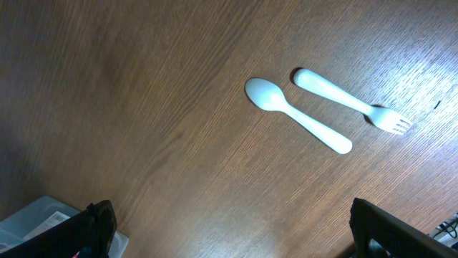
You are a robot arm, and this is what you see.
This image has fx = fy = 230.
Prompt: Suppose you trimmed away the left half of the picture. Would most of the fork @ (388, 120) remain?
Response: Yes

Prompt: Exchanging the spoon @ (265, 93) with the fork @ (388, 120), does the spoon @ (265, 93) travel toward the image's left or right side?
Response: Right

